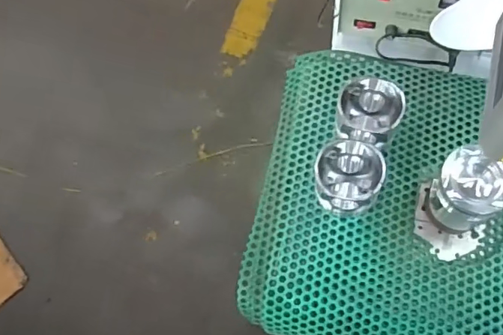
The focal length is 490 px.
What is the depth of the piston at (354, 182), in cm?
59.7
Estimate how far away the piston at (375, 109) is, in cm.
62.1
